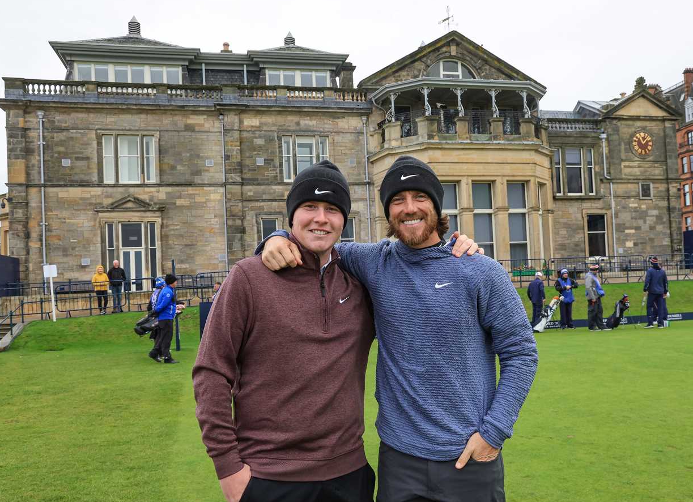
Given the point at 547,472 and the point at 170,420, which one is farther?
the point at 170,420

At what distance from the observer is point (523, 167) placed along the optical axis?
2509 centimetres

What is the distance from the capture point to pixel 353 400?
269 centimetres

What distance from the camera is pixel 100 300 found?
20.7m

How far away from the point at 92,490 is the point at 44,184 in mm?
22291

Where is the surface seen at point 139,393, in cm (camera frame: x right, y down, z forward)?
(-308, 212, 847)

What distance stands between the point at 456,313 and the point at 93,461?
426 centimetres

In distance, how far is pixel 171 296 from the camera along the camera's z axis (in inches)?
482

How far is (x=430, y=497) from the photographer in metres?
2.49

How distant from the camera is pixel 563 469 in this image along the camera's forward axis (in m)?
4.61

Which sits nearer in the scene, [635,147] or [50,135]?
[50,135]

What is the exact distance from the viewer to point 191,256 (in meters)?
24.8

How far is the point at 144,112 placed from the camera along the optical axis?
24.7 meters

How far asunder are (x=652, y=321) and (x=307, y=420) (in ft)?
55.2

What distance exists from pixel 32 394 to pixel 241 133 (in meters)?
18.5

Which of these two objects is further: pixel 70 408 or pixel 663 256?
pixel 663 256

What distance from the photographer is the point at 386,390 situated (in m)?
2.76

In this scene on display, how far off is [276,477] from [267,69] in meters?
27.9

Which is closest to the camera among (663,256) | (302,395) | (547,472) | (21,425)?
(302,395)

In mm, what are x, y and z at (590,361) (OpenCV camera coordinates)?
(4281, 1942, 9957)

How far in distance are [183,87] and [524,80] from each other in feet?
54.0

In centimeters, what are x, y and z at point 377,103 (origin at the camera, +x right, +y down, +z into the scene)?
(144, -681, 2632)

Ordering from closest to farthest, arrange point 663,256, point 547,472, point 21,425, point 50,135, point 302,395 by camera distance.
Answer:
point 302,395
point 547,472
point 21,425
point 50,135
point 663,256
